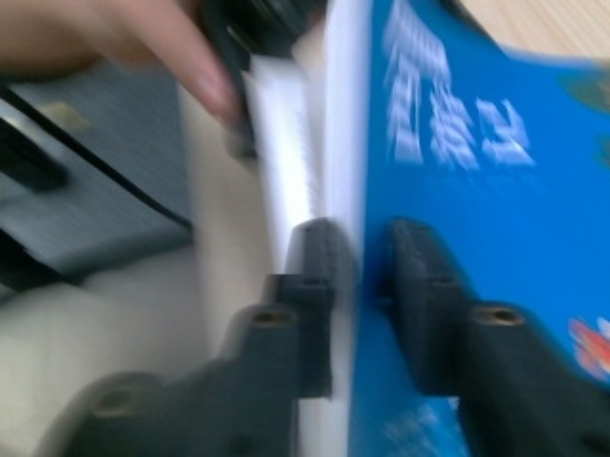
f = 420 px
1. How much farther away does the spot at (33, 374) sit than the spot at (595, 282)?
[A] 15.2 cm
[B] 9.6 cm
B
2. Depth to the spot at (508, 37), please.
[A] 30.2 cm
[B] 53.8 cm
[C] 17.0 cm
A
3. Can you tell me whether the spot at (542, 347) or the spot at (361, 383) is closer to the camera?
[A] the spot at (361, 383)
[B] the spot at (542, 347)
B
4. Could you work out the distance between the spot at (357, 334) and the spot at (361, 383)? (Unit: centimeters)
1.2 cm
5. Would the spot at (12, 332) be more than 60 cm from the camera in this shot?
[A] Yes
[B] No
B
